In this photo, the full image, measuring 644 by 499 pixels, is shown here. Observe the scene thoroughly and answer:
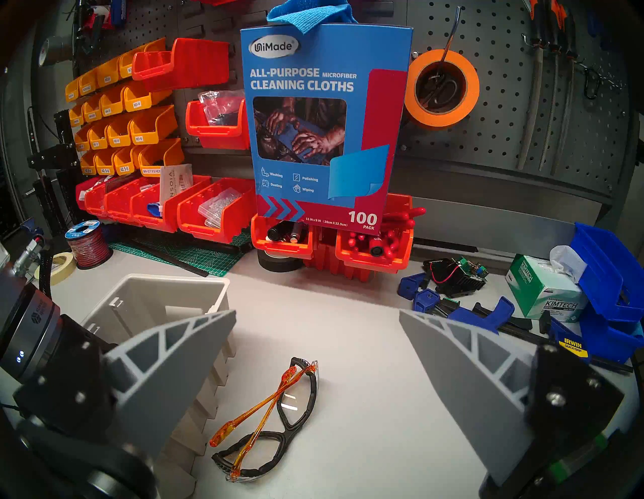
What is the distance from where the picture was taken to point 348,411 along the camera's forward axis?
27.6 centimetres

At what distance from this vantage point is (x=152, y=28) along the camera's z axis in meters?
0.420

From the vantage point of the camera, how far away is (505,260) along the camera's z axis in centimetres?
52.8

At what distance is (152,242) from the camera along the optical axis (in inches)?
23.68

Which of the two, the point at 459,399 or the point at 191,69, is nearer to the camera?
the point at 459,399

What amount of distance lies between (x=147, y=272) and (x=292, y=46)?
20.22 inches

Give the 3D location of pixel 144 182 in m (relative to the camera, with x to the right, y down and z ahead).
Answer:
(-0.429, -0.160, 0.559)

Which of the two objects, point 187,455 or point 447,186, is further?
point 447,186

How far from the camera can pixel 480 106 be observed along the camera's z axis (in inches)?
13.91

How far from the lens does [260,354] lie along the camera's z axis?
34.4cm

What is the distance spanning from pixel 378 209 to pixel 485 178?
26.2 centimetres

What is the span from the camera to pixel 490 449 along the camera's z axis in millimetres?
51

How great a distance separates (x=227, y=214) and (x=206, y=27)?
38.4 centimetres

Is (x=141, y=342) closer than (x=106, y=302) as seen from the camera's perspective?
Yes

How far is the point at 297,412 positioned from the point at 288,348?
94 millimetres

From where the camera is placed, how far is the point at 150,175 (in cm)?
53.6

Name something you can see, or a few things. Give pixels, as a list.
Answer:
- orange-armed clear safety glasses (275, 418)

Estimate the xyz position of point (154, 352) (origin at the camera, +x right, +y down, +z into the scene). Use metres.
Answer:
(-0.050, 0.032, 0.068)
